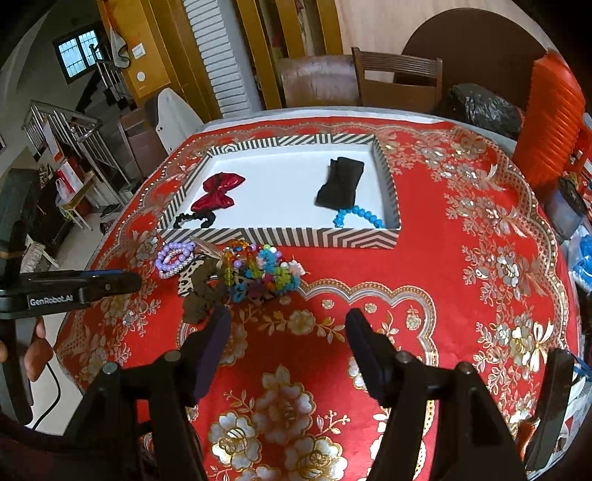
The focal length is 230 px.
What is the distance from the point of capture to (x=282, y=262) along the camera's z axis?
263 millimetres

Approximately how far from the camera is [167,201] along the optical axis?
400 mm

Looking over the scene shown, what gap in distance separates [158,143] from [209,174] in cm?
80.4

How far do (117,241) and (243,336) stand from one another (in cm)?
34.8

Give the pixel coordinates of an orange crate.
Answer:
(555, 122)

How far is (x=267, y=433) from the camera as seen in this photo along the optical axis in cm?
15.8

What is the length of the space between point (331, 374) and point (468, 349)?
0.485 ft

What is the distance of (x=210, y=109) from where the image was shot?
3.441 feet

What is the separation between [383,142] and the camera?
0.39 meters

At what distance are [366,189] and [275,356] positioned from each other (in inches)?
10.09

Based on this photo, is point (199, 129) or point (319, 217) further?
point (199, 129)

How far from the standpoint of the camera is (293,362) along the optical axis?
198mm

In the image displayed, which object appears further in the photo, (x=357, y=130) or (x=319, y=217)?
(x=357, y=130)

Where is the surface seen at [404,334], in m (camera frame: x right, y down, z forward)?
(0.116, 0.080, 0.190)

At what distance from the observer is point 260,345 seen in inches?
8.38

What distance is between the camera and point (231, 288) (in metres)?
0.24

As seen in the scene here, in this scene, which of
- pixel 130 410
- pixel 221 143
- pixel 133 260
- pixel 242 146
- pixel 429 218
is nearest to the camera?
pixel 130 410

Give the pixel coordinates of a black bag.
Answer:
[481,107]

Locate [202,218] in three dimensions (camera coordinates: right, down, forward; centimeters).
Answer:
(-13.1, -5.4, 33.8)
